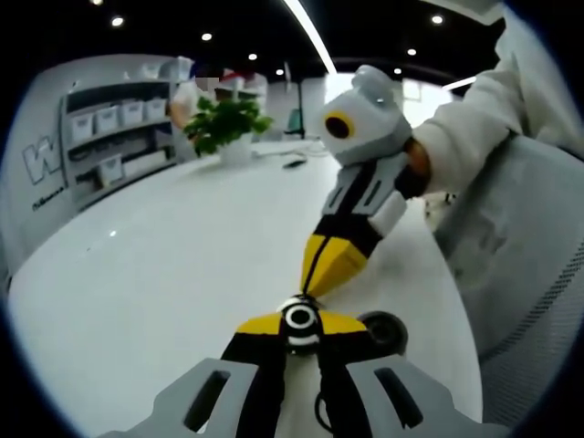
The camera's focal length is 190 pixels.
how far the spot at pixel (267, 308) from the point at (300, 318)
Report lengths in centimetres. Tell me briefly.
Roughly 3.8 cm in a straight line.
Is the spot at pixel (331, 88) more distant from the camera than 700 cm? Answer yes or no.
no
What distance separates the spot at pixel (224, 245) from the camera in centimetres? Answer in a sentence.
The spot at pixel (224, 245) sits about 23.4 cm away.
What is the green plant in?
A white pot
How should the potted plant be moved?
Grip it by the pot and keep it upright, without squeezing the leaves.
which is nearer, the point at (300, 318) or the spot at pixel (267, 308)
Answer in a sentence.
That's the point at (300, 318).
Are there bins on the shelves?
Yes, light-colored bins
